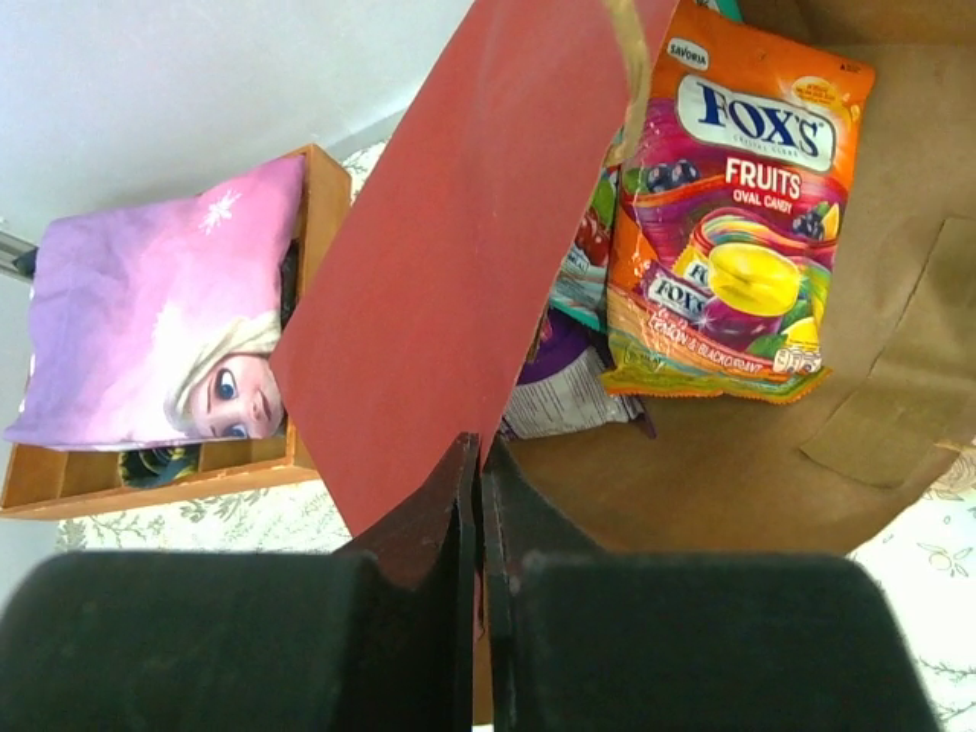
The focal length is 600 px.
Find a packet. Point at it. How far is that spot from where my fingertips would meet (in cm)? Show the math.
Where the fingertips would meet: pixel (476, 449), depth: about 14.9 cm
Packet: pixel (737, 179), depth: about 26.3 cm
Forward = object depth - fingertip depth = 26.3 - 14.9 = 11.4 cm
Right of the fingertips: about 11.4 cm
Down from the fingertips: about -10.6 cm
Straight-line distance = sqrt(forward^2 + right^2 + down^2) = sqrt(11.4^2 + 11.4^2 + (-10.6)^2) = 19.3 cm
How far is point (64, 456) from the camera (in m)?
0.529
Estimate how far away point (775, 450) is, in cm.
29.4
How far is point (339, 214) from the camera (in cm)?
48.0
